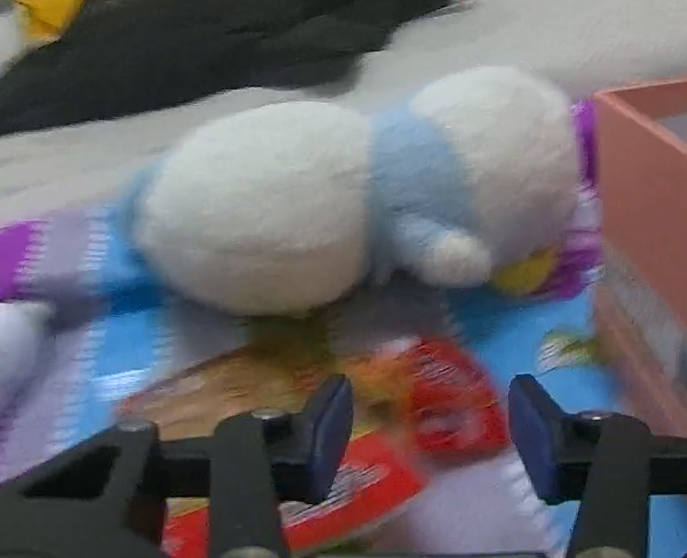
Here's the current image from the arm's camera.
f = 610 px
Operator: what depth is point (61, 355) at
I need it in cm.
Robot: Point (61, 355) sits about 34.3 cm away.
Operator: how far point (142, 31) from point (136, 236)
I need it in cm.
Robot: Roughly 31.8 cm in a straight line.
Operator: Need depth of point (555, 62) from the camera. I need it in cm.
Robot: 44.4 cm.
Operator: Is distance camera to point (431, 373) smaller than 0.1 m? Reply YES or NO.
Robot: NO
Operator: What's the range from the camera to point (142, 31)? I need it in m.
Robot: Point (142, 31) sits about 0.570 m away.
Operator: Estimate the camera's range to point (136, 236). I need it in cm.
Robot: The depth is 36.2 cm.
